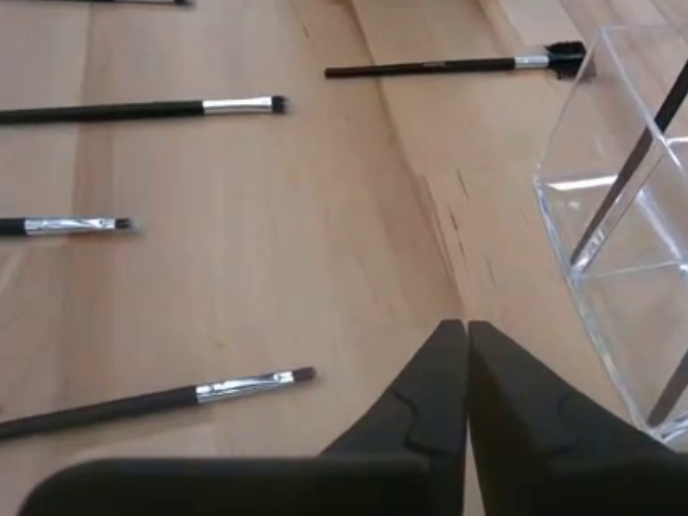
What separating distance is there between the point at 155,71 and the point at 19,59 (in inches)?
2.39

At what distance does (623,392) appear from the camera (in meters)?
0.190

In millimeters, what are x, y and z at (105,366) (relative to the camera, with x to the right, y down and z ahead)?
(-77, 36, 192)

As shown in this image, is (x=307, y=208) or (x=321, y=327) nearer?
(x=321, y=327)

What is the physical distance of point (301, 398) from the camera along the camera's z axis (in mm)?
187

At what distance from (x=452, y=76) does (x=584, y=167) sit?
0.085m

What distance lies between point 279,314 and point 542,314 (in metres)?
0.101

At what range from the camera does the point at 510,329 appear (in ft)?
0.668

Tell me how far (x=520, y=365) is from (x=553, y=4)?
1.075 ft

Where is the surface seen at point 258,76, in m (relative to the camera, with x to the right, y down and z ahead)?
(-0.041, -0.090, 0.277)

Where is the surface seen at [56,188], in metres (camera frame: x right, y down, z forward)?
(-0.113, -0.028, 0.233)

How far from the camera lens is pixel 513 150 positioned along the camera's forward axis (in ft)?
0.843

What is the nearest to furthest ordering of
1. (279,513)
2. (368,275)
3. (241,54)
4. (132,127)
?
1. (279,513)
2. (368,275)
3. (132,127)
4. (241,54)

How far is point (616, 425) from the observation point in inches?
2.45

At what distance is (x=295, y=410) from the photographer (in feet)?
0.606

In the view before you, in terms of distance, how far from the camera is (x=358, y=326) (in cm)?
20.2

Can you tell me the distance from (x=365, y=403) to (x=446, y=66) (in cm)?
18.8

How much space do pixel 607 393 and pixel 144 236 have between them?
0.184m

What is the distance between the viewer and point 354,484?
35mm

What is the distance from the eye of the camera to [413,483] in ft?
0.112

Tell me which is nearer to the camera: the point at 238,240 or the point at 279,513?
the point at 279,513

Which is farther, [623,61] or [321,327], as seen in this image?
[623,61]

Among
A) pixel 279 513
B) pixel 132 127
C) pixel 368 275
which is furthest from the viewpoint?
pixel 132 127
